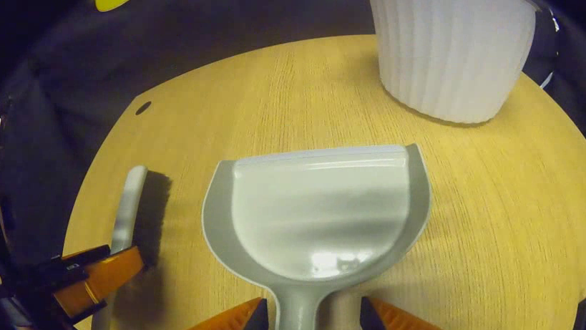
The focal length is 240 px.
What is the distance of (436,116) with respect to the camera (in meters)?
0.26

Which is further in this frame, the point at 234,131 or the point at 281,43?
the point at 281,43

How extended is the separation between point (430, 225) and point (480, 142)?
161mm

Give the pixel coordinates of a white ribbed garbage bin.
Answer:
(446, 36)

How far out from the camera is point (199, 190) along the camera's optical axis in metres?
0.29

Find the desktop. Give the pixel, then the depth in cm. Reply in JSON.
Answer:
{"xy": [500, 229], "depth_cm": 15.6}

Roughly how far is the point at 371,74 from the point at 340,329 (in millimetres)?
420

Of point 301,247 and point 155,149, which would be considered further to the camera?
point 155,149

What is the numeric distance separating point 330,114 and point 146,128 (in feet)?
1.45

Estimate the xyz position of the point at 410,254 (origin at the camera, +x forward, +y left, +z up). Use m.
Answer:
(0.174, -0.107, -0.089)

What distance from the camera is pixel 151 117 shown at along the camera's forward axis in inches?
19.88

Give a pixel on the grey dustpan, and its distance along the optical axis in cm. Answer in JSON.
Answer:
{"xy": [314, 215], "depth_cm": 21.3}

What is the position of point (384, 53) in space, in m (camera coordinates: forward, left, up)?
(0.257, -0.113, 0.175)

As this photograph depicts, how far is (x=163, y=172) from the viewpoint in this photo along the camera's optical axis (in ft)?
1.13

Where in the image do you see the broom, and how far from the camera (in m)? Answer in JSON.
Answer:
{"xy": [127, 218], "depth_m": 0.220}

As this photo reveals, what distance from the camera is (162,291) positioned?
20.7 centimetres

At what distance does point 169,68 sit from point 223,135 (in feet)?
1.72

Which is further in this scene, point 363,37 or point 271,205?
point 363,37

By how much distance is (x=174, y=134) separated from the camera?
15.92 inches

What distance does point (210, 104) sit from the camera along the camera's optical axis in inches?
16.99

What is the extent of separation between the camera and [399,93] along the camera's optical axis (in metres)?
0.28
